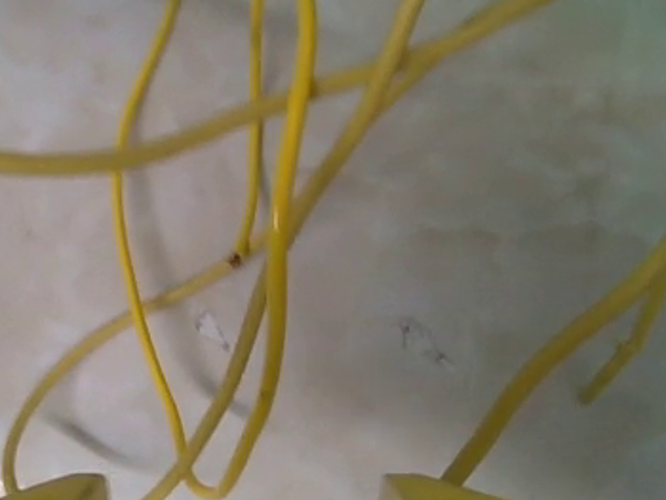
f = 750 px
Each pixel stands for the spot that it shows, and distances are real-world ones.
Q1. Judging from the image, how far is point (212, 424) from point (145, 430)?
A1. 2 cm.

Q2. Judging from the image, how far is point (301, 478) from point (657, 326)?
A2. 9 cm.

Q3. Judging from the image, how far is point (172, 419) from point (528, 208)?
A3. 10 cm.

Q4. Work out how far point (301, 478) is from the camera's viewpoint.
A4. 18 cm.

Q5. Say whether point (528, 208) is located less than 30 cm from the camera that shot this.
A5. Yep.

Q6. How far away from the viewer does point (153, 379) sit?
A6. 19 cm.

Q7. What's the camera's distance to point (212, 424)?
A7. 19 cm.

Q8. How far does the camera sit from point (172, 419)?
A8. 19 cm.

